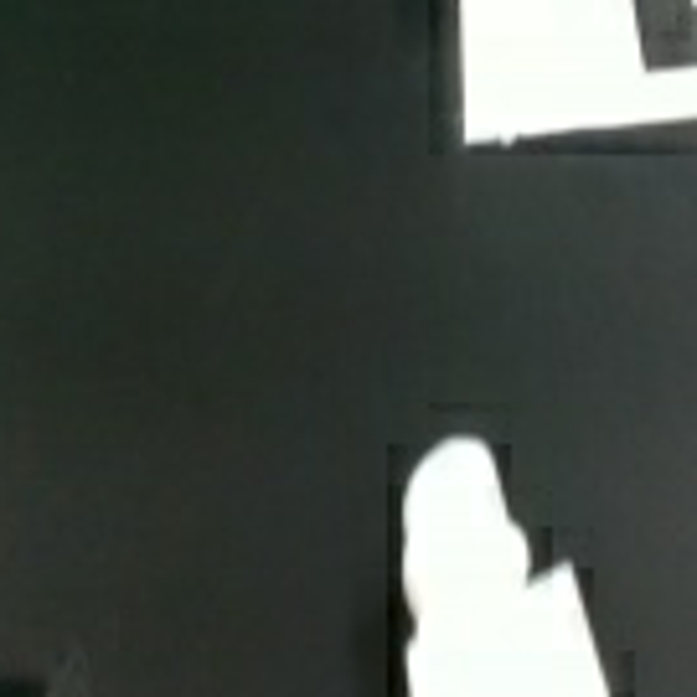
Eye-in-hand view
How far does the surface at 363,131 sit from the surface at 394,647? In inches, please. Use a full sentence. Going straight from the surface at 394,647 to the surface at 363,131 covers 3.8 in.
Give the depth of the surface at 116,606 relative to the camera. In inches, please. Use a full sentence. In this image, the depth of the surface at 116,606 is roughly 7.3 in.
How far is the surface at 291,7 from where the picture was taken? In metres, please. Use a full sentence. The surface at 291,7 lies at roughly 0.263 m from the camera.
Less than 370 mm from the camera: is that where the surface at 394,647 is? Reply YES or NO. YES.
